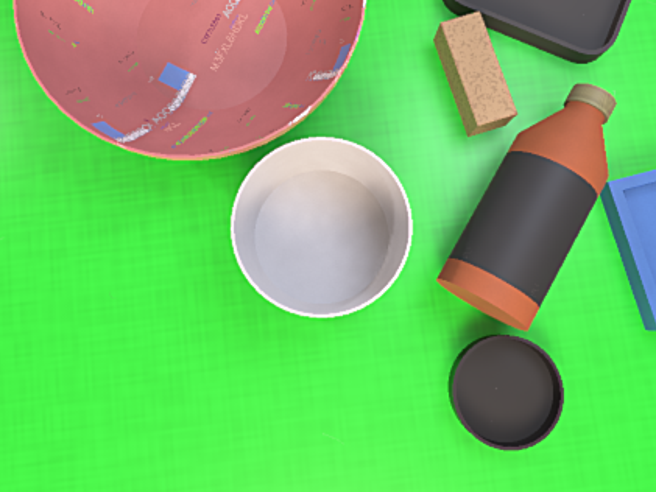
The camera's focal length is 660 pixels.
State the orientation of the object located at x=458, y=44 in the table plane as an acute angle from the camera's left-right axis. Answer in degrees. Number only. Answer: 73
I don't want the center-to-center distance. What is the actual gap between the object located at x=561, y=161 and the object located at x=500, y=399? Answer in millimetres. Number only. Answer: 5
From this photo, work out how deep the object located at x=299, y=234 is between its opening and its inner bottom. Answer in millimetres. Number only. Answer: 63
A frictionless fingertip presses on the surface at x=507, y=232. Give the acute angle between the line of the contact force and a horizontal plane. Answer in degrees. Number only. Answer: 67
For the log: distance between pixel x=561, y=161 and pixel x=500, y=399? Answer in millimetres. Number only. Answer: 160
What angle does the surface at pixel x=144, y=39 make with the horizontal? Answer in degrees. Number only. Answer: 2
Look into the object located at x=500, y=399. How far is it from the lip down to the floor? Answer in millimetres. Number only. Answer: 13
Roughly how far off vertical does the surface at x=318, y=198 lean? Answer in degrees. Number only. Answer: 90
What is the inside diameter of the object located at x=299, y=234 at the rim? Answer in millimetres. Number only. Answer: 103
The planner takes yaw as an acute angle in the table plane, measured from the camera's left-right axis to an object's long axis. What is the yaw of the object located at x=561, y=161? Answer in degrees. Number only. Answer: 59
